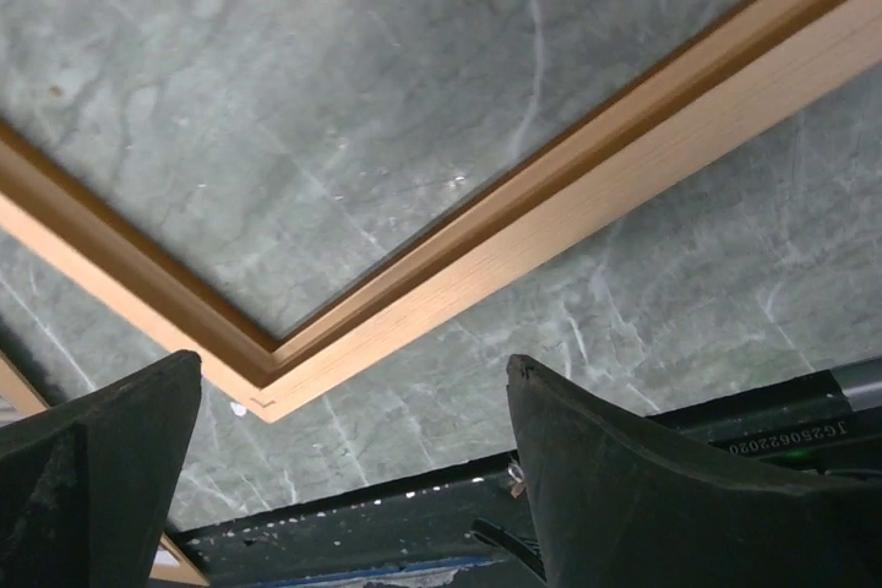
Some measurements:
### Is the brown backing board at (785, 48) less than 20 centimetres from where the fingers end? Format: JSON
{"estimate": true}

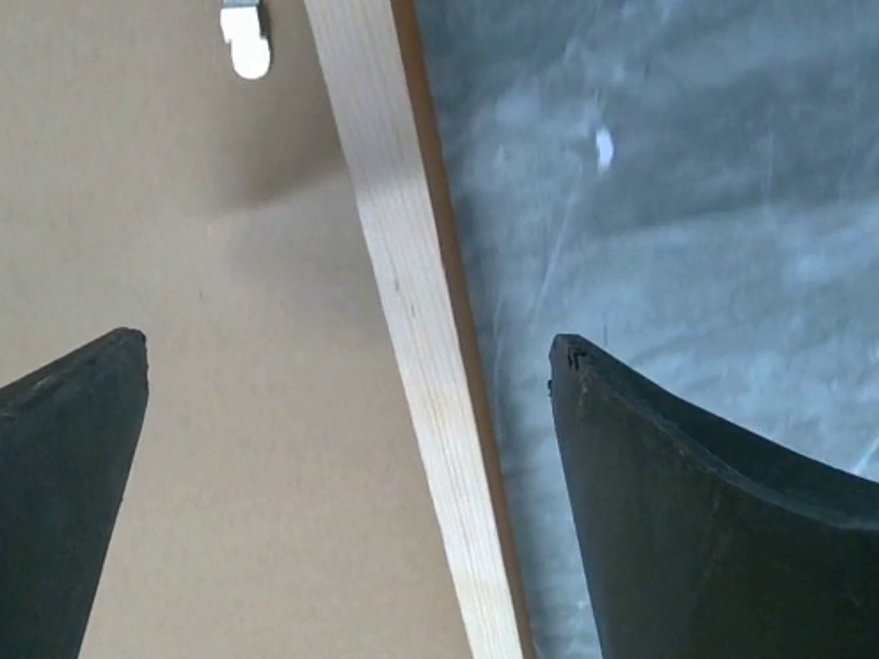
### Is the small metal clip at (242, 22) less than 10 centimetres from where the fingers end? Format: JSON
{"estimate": true}

